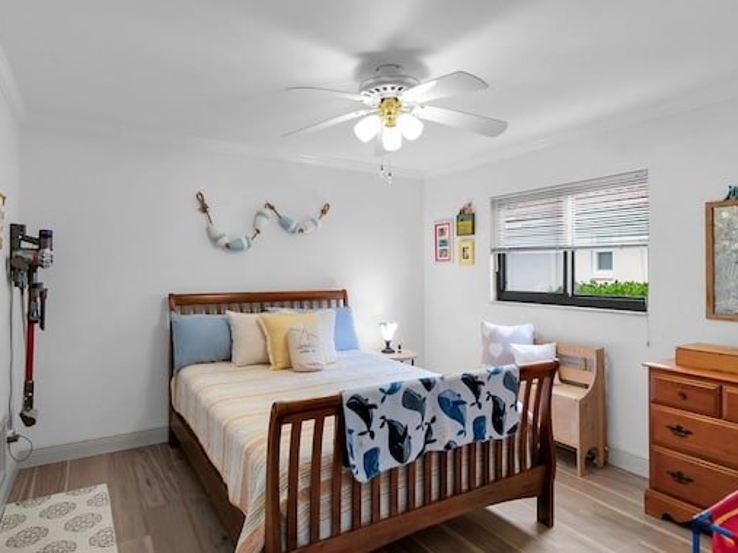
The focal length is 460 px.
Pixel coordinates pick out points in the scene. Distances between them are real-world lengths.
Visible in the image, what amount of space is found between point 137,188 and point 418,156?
2.46 metres

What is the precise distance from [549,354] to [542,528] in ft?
4.40

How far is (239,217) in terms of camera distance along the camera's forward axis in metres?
3.89

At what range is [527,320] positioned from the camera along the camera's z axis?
3.93m

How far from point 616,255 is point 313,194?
2582 mm

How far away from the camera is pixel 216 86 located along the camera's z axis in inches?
102

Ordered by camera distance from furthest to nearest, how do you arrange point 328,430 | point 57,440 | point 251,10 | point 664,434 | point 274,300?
point 274,300 → point 57,440 → point 664,434 → point 328,430 → point 251,10

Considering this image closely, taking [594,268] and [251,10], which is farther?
[594,268]

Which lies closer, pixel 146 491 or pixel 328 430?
pixel 328 430

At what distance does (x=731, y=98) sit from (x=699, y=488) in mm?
2173

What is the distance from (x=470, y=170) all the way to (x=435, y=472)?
9.96 ft

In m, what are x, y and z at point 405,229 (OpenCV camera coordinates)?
(0.38, -0.51, 4.91)

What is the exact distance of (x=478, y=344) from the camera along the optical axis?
4367mm

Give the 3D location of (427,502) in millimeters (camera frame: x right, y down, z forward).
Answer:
(262, 1035, 2137)

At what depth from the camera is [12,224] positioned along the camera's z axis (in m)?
2.66

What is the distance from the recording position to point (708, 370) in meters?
2.52

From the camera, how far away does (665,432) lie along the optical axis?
2.61 meters

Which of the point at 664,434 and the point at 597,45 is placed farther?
the point at 664,434

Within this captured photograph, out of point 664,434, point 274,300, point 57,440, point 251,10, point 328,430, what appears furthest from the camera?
point 274,300

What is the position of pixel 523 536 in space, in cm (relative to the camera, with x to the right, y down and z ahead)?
(79, 134, 244)

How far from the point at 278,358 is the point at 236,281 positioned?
937mm

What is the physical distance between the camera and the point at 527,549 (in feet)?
7.61

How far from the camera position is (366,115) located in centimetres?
245
